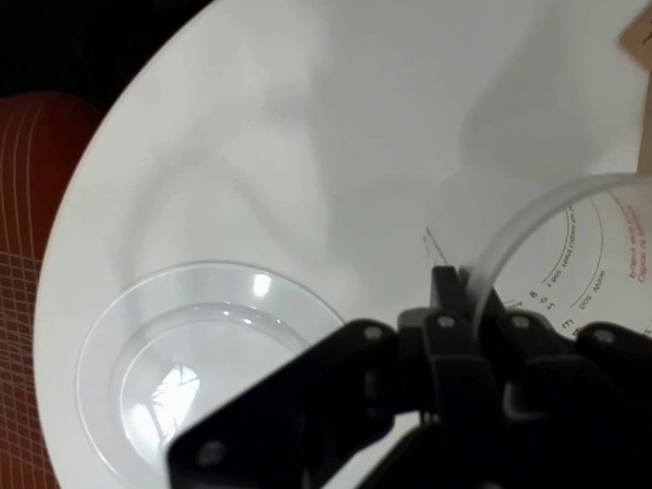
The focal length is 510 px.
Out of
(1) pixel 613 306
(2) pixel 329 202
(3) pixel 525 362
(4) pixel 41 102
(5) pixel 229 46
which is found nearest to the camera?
(3) pixel 525 362

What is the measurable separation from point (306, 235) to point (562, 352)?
19.8 centimetres

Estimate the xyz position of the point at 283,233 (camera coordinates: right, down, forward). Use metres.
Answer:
(-0.024, -0.006, 0.296)

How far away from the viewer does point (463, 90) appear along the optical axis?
0.273m

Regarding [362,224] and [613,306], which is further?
[362,224]

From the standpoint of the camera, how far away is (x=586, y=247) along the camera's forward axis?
0.759ft

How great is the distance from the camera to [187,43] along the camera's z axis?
0.863 ft

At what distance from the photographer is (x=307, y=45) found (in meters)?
0.266

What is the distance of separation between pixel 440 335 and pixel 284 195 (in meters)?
0.184

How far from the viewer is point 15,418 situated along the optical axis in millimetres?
627

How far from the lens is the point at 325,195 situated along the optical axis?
0.950 feet

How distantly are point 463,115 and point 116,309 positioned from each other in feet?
0.754

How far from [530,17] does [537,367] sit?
0.747 feet

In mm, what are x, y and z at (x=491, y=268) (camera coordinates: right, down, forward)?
(52, 8, 156)

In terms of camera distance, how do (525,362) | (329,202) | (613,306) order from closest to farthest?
(525,362) → (613,306) → (329,202)

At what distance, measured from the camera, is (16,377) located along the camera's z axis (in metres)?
0.612

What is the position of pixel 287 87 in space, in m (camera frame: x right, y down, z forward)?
(-0.020, -0.084, 0.273)

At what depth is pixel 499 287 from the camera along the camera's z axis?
254mm

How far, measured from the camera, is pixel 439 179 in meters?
0.285

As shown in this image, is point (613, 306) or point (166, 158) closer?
point (613, 306)

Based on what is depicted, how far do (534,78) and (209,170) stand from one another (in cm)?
18.6

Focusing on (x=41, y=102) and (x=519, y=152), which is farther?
(x=41, y=102)

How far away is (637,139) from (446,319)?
221mm
